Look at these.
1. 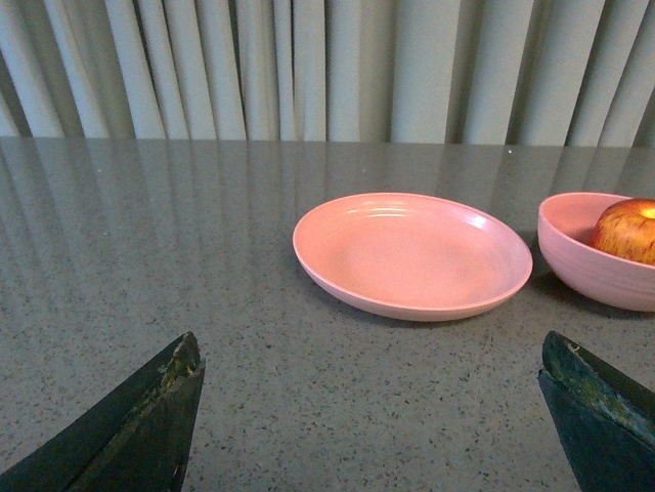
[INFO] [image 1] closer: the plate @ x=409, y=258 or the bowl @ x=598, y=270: The bowl.
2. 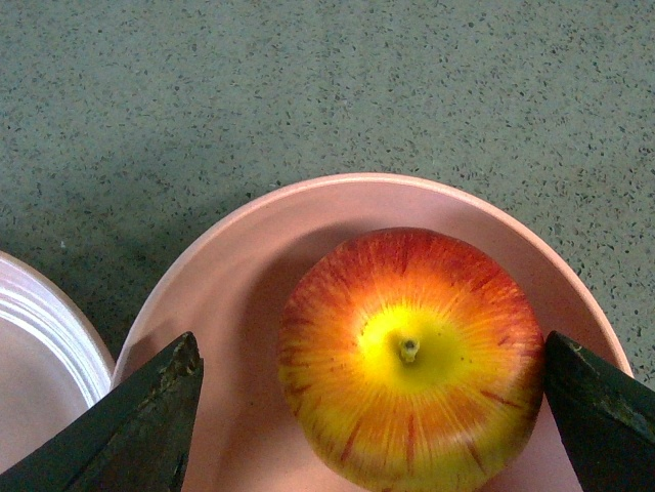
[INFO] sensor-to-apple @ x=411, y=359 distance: 9.0 centimetres.
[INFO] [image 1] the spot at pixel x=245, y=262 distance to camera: 35.2 centimetres.
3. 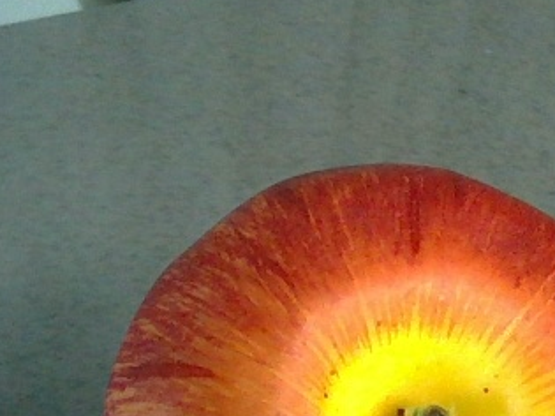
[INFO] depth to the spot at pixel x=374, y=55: 48.0 centimetres.
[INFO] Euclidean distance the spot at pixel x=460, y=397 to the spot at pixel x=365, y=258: 1.8 centimetres.
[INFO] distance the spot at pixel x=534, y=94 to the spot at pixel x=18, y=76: 33.1 centimetres.
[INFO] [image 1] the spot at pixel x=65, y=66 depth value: 66.3 centimetres.
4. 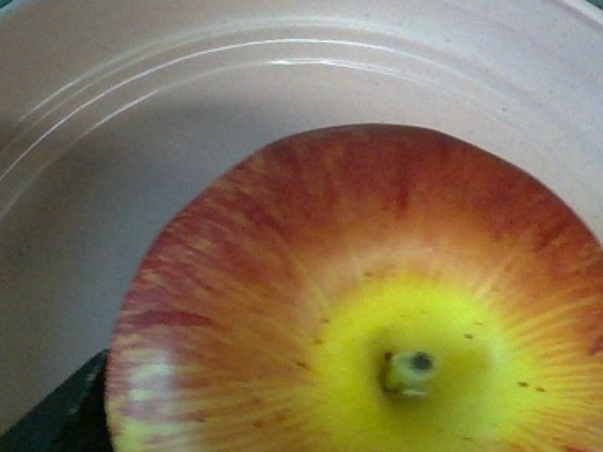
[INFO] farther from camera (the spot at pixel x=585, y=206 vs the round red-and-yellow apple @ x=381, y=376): The spot at pixel x=585, y=206.
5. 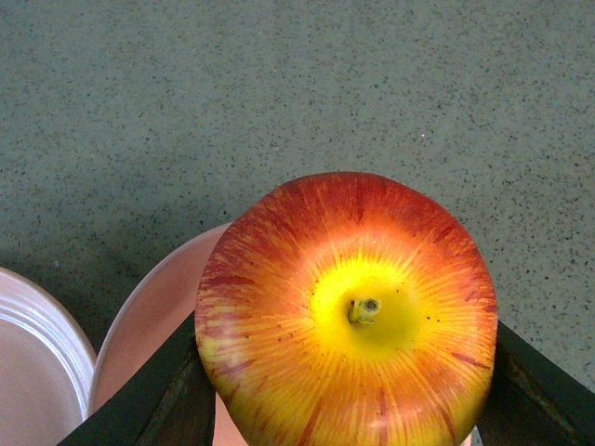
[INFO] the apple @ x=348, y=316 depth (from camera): 7.5 centimetres.
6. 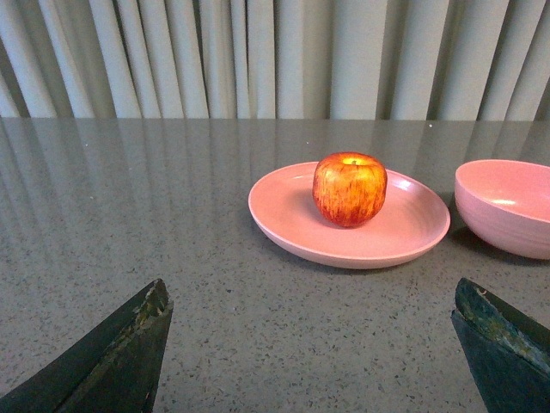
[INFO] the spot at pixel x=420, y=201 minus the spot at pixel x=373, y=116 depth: -37.2 centimetres.
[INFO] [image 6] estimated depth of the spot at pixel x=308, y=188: 39.6 centimetres.
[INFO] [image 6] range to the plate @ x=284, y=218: 34.3 centimetres.
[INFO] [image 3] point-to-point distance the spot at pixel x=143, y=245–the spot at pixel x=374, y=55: 21.2 centimetres.
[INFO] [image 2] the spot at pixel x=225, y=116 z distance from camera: 19.4 centimetres.
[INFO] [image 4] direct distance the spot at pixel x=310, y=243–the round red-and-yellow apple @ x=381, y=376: 1.7 centimetres.
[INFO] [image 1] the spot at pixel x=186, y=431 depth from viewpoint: 8.9 centimetres.
